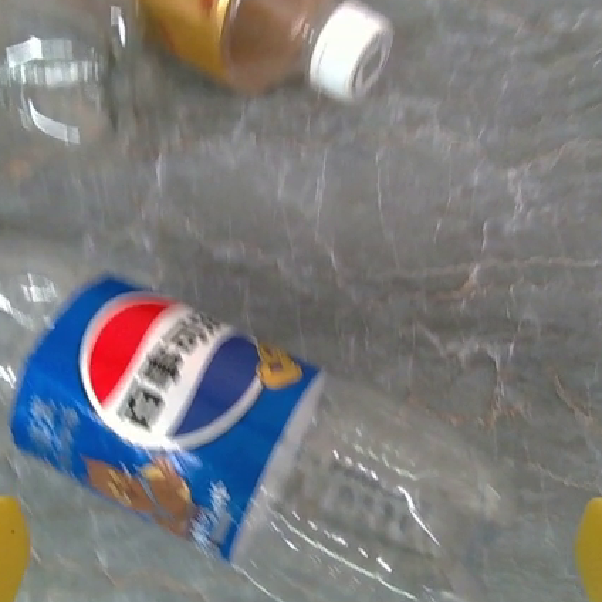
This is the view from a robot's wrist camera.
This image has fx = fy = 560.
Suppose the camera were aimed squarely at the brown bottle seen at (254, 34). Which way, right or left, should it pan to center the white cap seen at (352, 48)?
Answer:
right
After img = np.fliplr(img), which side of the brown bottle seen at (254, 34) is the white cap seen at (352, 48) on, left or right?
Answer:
left
